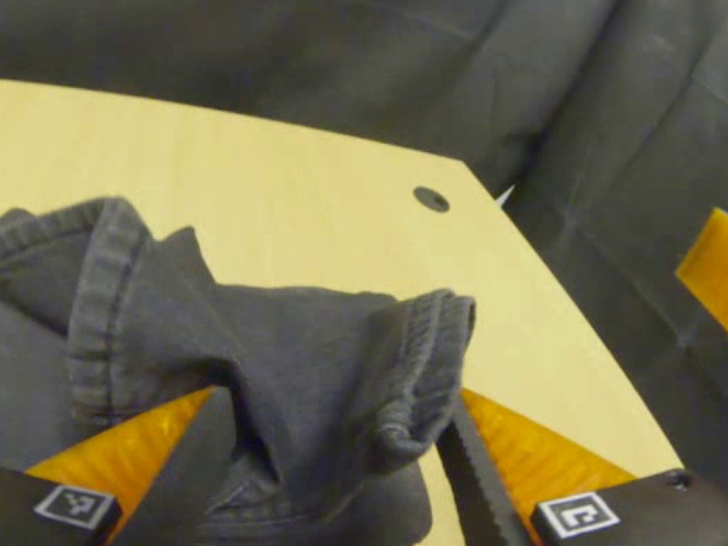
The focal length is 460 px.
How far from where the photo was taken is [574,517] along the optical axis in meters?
0.067

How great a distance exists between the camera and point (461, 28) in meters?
0.620

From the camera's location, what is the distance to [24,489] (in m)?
0.061

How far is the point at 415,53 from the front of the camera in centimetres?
64.7

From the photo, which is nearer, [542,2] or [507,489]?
[507,489]

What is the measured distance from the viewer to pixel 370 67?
0.656 meters

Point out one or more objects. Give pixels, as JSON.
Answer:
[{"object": "dark grey jeans", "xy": [285, 383]}]

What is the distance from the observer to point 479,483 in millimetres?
89

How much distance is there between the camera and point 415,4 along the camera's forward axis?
57.9 cm

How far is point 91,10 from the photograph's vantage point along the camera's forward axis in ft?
1.466

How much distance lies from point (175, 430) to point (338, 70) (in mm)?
686

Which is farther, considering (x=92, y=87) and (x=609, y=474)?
(x=92, y=87)

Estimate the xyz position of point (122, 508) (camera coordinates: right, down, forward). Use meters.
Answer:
(-0.048, 0.058, 0.071)

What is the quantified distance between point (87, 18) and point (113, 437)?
26.48 inches

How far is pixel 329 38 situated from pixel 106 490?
707 millimetres

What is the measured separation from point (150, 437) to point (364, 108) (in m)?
0.715

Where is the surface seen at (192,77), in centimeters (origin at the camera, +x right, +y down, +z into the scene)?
(-27.1, -34.3, 60.2)

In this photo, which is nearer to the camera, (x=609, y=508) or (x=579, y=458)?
(x=609, y=508)
